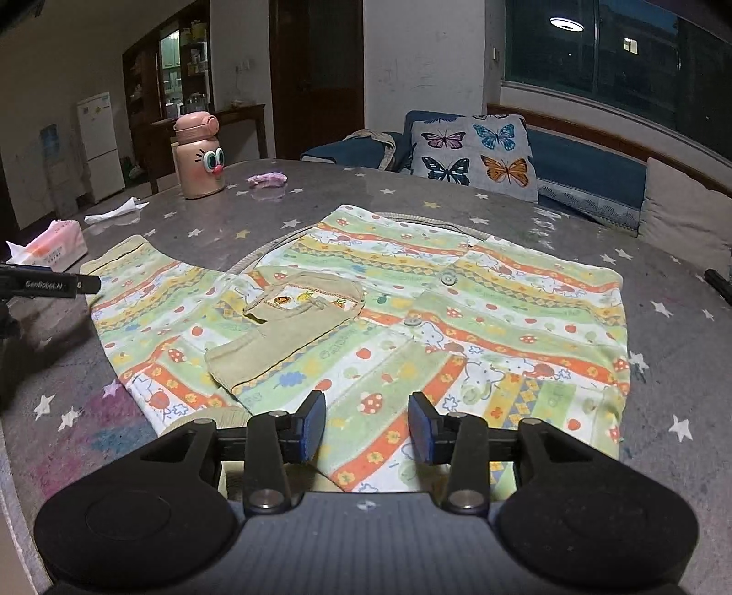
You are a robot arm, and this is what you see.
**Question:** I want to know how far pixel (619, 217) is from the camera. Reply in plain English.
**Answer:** Roughly 1.30 m from the viewpoint.

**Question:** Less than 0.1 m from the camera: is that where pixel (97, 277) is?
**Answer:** No.

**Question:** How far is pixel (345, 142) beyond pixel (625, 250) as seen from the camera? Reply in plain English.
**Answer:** The gap is 1.16 m.

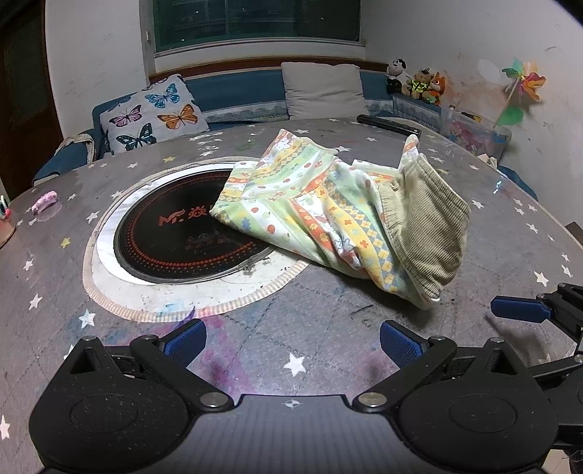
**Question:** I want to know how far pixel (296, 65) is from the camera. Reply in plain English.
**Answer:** Roughly 1.50 m from the viewpoint.

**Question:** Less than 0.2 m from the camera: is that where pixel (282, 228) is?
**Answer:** No.

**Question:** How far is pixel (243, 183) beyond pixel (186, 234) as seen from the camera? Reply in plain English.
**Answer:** The gap is 0.08 m.

